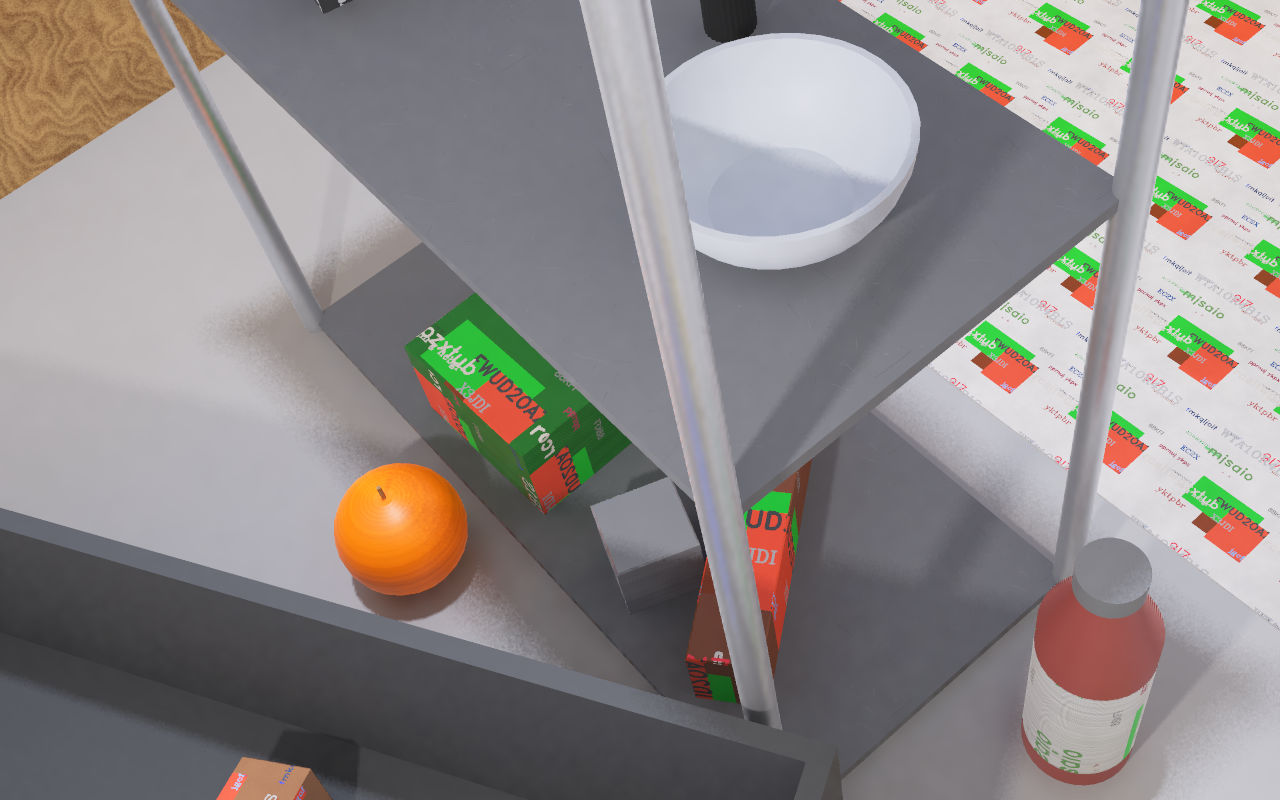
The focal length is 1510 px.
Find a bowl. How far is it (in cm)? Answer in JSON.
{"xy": [790, 147], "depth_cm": 57.6}
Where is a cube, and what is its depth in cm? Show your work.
Pixel: (650, 544)
Opposite edges: (631, 491), (672, 598)
Apparent size = sqrt((672 - 631)**2 + (598 - 491)**2) = 115 px
Physical size ~ 6.2 cm
Depth = focal length * physical size / apparent size = 1510 * 6.2 / 115 = 81.4 cm
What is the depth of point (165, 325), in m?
0.986
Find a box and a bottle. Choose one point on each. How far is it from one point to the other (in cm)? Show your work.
Box: pixel (512, 404), depth ~ 82.1 cm
Bottle: pixel (1092, 664), depth ~ 62.8 cm
Difference in the image plane ~ 27.9 cm
Depth difference = 82.1 - 62.8 = 19.3 cm
Straight-line distance = sqrt(difference in the image plane**2 + depth difference**2) = sqrt(27.9**2 + 19.3**2) = 33.9 cm
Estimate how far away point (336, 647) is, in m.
0.666
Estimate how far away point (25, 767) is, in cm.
81.3
